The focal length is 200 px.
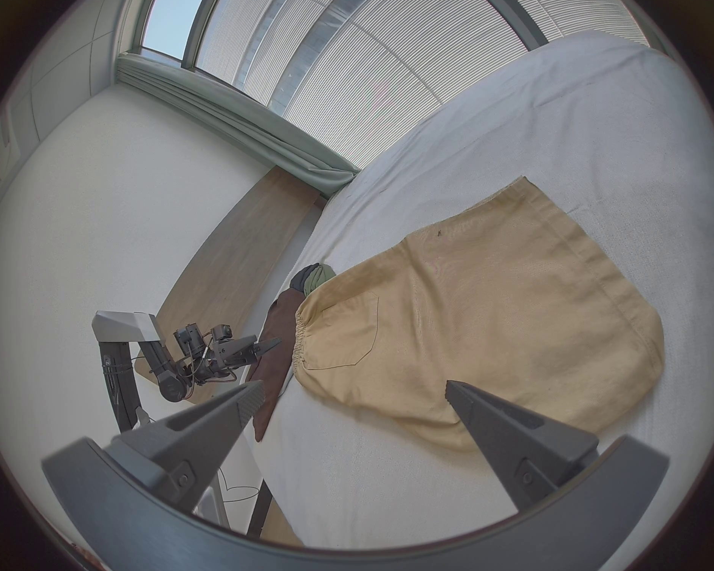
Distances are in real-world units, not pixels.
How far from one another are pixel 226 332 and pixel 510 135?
2.137ft

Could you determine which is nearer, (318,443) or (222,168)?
(318,443)

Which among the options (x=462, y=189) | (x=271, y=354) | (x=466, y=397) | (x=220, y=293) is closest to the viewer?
(x=466, y=397)

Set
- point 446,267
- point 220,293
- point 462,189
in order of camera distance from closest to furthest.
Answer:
point 446,267 → point 462,189 → point 220,293

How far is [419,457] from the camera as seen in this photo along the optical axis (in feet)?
0.462

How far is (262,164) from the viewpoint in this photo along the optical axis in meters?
1.182

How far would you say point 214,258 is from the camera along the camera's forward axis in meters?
0.861

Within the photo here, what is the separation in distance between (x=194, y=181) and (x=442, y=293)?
141.7 centimetres

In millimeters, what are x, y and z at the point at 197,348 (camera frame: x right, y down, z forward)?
(-295, 116, 291)

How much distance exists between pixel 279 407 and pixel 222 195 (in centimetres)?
119.7

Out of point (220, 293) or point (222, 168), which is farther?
point (222, 168)

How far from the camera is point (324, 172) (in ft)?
3.781

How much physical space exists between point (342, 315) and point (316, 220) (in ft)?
3.683

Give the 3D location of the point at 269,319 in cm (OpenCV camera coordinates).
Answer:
(-28.0, 10.8, 59.2)

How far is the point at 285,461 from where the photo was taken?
26.9 centimetres

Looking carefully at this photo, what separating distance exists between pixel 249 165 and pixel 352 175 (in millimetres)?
732

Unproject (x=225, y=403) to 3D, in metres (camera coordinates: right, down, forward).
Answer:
(-0.050, 0.045, 0.059)

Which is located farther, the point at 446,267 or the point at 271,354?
the point at 271,354

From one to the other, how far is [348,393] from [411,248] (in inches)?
8.01

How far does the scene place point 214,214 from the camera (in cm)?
92.8

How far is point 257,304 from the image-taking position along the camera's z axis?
949 mm

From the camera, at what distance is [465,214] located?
0.227m

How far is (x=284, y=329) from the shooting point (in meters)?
0.507
